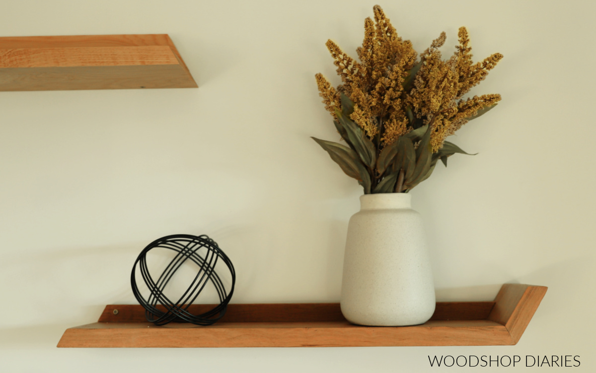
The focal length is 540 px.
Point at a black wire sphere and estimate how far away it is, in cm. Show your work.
Location: (204, 276)
Edge pixels: (145, 313), (220, 248)
Span in pixels = sqrt((220 - 145)^2 + (313 - 248)^2) = 99 px
True span: about 13.8 cm
Depth = focal length * true span / span in pixels = 540 * 13.8 / 99 = 75.3 cm
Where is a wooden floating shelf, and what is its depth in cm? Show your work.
Location: (319, 327)
Edge pixels: (65, 334), (530, 319)
Span in pixels = sqrt((530 - 65)^2 + (334 - 319)^2) = 465 px
True span: about 58.2 cm
Depth = focal length * true span / span in pixels = 540 * 58.2 / 465 = 67.6 cm
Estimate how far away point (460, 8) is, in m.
0.813
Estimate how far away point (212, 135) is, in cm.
80.7
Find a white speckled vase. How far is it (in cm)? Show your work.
Location: (387, 264)
Edge pixels: (384, 194), (389, 325)
Span in pixels = sqrt((389 - 384)^2 + (325 - 194)^2) = 131 px
True span: about 16.8 cm
Depth = focal length * true span / span in pixels = 540 * 16.8 / 131 = 69.3 cm
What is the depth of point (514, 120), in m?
0.799
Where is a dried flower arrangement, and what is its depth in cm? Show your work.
Location: (400, 105)
Edge pixels: (343, 169), (467, 32)
Span in pixels = sqrt((467 - 343)^2 + (169 - 32)^2) = 185 px
True span: about 24.8 cm
Depth = focal length * true span / span in pixels = 540 * 24.8 / 185 = 72.4 cm
